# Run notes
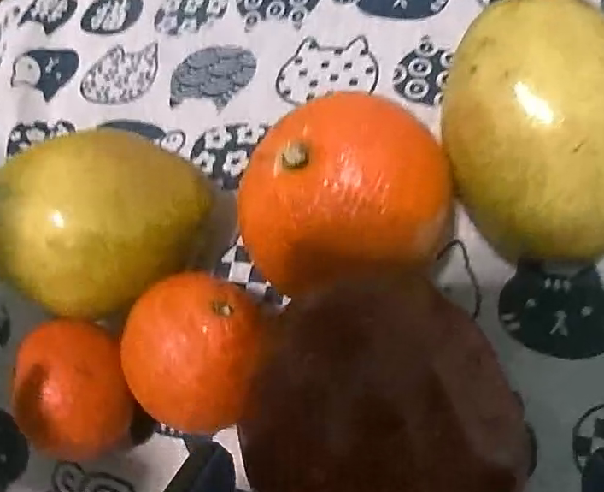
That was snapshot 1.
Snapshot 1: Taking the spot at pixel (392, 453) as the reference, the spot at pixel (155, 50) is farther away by 6.0in.
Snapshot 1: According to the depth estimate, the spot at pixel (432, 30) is 7.9in from the camera.
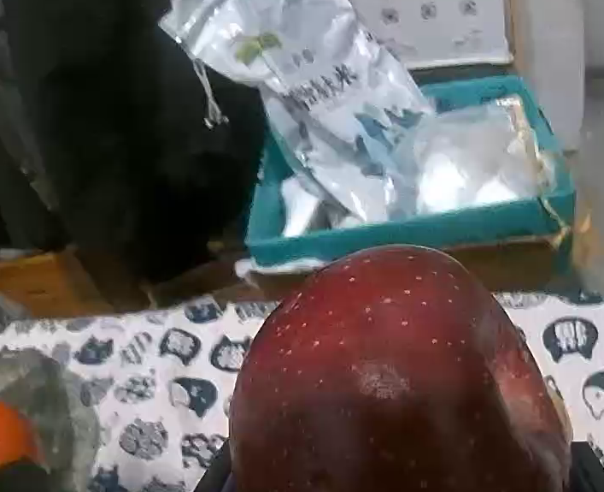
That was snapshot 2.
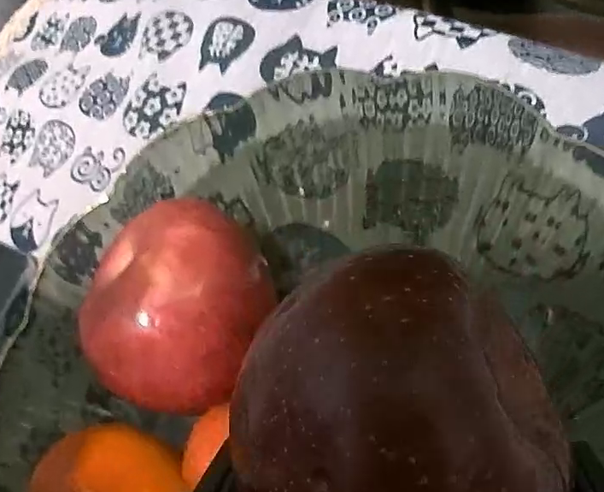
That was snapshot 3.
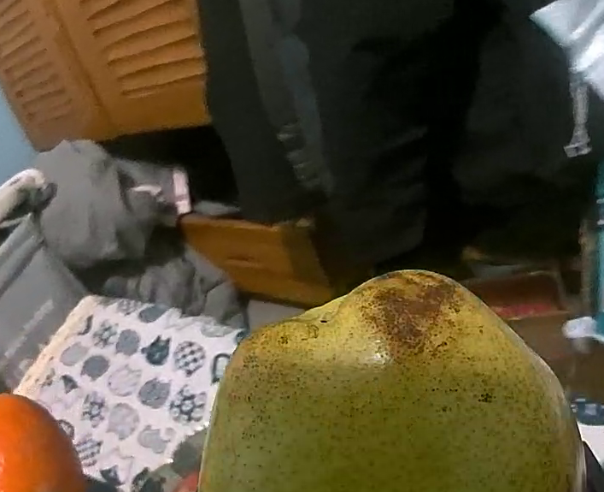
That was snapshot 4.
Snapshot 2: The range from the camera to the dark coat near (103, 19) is 22.5in.
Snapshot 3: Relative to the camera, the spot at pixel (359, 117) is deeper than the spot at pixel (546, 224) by 2.2in.
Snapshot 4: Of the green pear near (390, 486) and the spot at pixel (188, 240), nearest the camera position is the green pear near (390, 486).
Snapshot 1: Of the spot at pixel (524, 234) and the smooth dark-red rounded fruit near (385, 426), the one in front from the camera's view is the smooth dark-red rounded fruit near (385, 426).
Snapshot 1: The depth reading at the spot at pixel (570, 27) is 4.6in.
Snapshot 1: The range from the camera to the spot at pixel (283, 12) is 8.7in.
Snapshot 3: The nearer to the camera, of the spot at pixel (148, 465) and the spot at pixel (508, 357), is the spot at pixel (508, 357).
